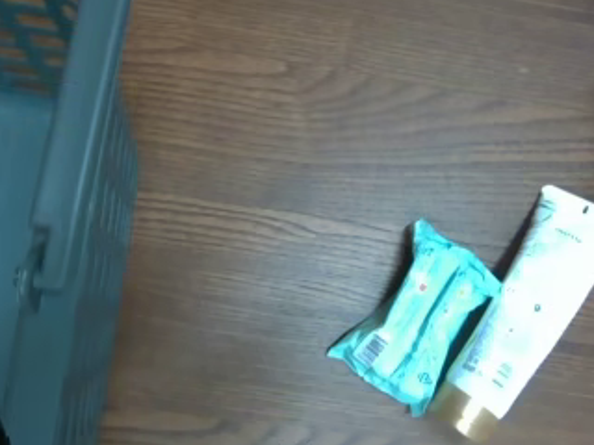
<question>If I'm looking through this camera, how far away is point 244,71? Reply in plain English.</question>
<answer>Along the camera's viewing axis, point 244,71 is 0.492 metres out.</answer>
<question>Quick check: how far is point 325,317 from point 173,71? Reply in plain English.</question>
<answer>The actual distance between point 325,317 and point 173,71 is close to 0.230 metres.</answer>
<question>How far does point 325,317 lie from the point of view of this shot? Reply in plain English.</question>
<answer>Point 325,317 is at a depth of 0.466 metres.</answer>
<question>how about point 346,177, is it farther than 0.7 metres from the camera</question>
<answer>no</answer>
<question>what's the real distance point 286,227 to point 188,305
Reply in plain English.</question>
<answer>The straight-line distance between point 286,227 and point 188,305 is 0.096 metres.</answer>
<question>distance from point 244,71 to point 346,177? Reply in plain English.</question>
<answer>Between point 244,71 and point 346,177, the distance is 0.119 metres.</answer>
<question>How far does the camera sit from point 188,305? Reply in plain English.</question>
<answer>The depth at point 188,305 is 0.461 metres.</answer>
